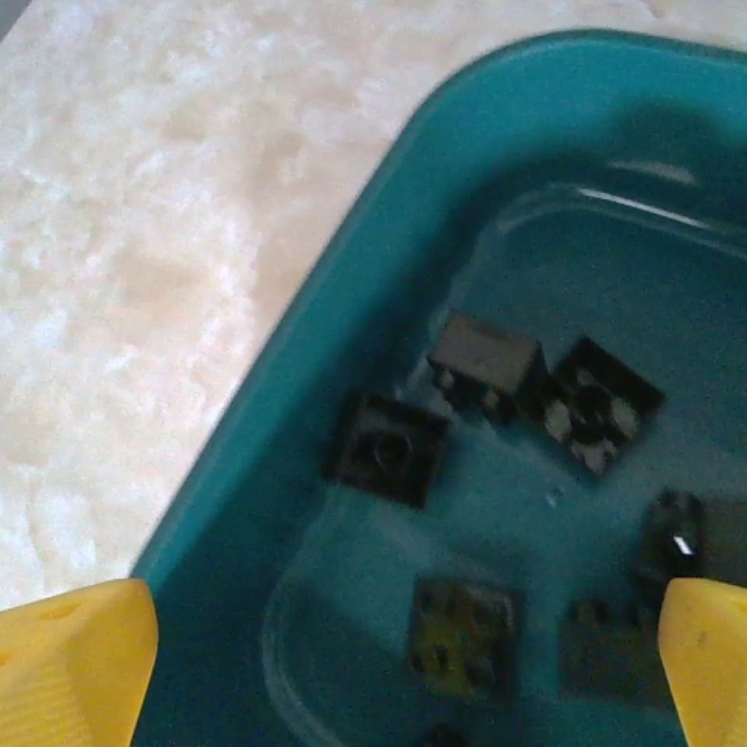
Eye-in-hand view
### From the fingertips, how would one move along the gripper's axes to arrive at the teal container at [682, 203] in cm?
Right: 9.5 centimetres / up: 3.6 centimetres / forward: 14.6 centimetres

